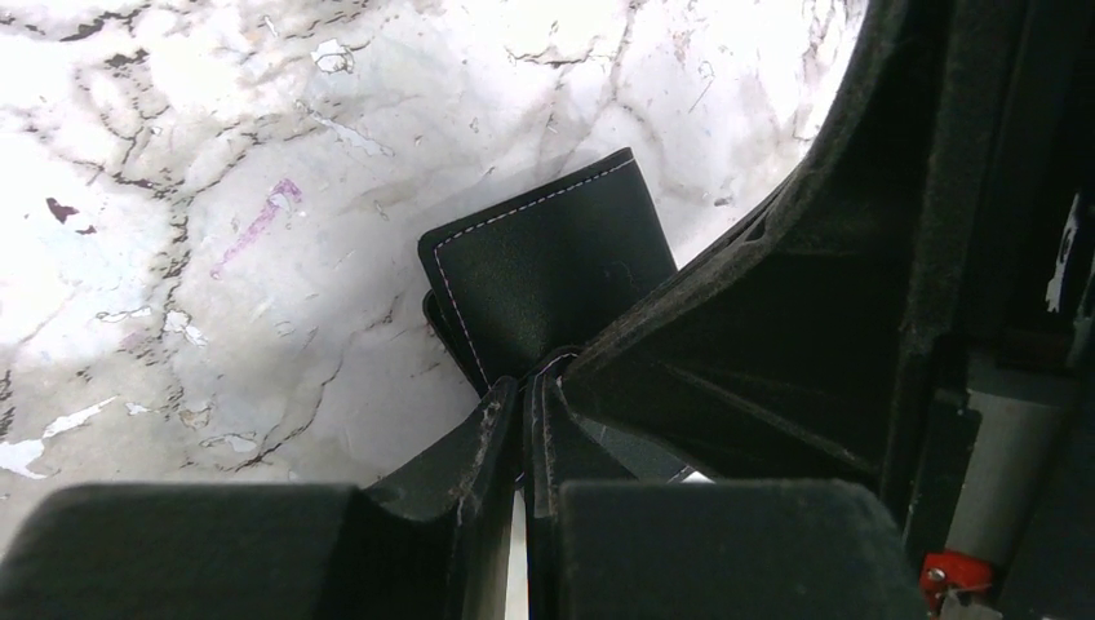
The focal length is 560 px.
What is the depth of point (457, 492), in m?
0.073
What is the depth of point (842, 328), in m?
0.087
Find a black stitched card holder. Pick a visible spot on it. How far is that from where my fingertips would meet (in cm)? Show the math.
Where the fingertips would meet: at (525, 387), depth: about 14.9 cm
Black stitched card holder: at (545, 264), depth: about 15.4 cm
Forward = object depth - fingertip depth = 15.4 - 14.9 = 0.5 cm
Right of the fingertips: about 0.5 cm
Down from the fingertips: about -3.3 cm
Straight-line distance = sqrt(forward^2 + right^2 + down^2) = sqrt(0.5^2 + 0.5^2 + (-3.3)^2) = 3.4 cm
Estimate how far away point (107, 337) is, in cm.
10.9
